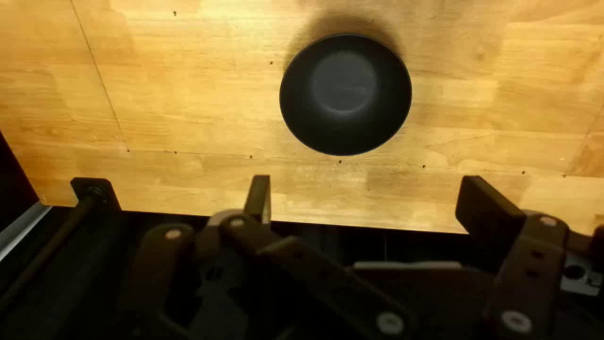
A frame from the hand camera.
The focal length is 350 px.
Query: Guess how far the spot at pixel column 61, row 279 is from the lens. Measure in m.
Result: 0.732 m
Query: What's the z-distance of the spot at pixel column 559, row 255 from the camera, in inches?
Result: 3.6 in
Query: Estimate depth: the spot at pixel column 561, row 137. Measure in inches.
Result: 21.3 in
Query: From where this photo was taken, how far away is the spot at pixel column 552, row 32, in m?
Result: 0.462 m
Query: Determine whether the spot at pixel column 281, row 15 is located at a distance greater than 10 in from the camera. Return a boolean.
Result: True
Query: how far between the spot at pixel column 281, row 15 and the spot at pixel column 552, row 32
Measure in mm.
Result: 364 mm
